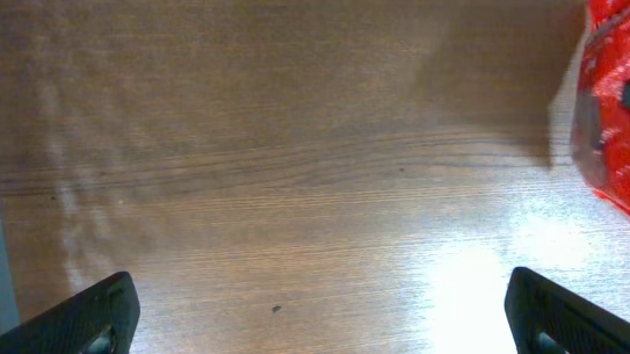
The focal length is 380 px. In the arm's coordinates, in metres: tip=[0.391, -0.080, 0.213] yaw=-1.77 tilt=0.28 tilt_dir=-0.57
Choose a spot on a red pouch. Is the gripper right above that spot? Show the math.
Red pouch: at (623, 151)
Going straight down, the gripper lands at: (295, 146)
Gap right in the picture ≈ 0.224 m
Gap up in the picture ≈ 0.008 m
Picture right, in the arm's axes = (cos(yaw), sin(yaw)) = (cos(-1.77), sin(-1.77)) = (-0.198, -0.980)
Picture up, in the arm's axes = (-sin(yaw), cos(yaw)) = (0.980, -0.198)
Move = gap right × picture right + gap up × picture up = 0.224 × (-0.198, -0.980) + 0.008 × (0.980, -0.198) = (-0.037, -0.221) m
Target = tip + move = (0.391, -0.080) + (-0.037, -0.221) = (0.354, -0.301) m
Length of the move = √((-0.037)² + (-0.221)²) = 0.224 m
Lined up (within 0.02 m)? 0.224 ≥ 0.02, so no
